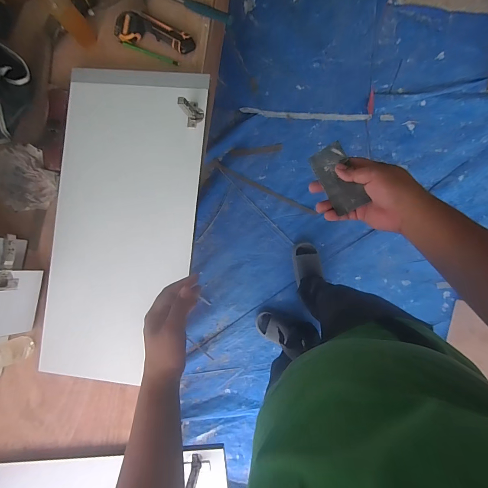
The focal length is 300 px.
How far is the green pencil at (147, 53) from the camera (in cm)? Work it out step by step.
Edges: (121, 43), (178, 64)
True span across the line of sight ≈ 15.2 cm
Span in pixels = √((178 - 121)² + (64 - 43)²) = 61 px
Depth = focal length · true span / span in pixels = 300 · 15.2 / 61 = 74.8 cm
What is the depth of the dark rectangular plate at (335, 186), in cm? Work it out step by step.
Edges: (321, 149), (354, 210)
True span across the line of sight ≈ 10.2 cm
Span in pixels = √((354 - 321)² + (210 - 149)²) = 69 px
Depth = focal length · true span / span in pixels = 300 · 10.2 / 69 = 44.3 cm
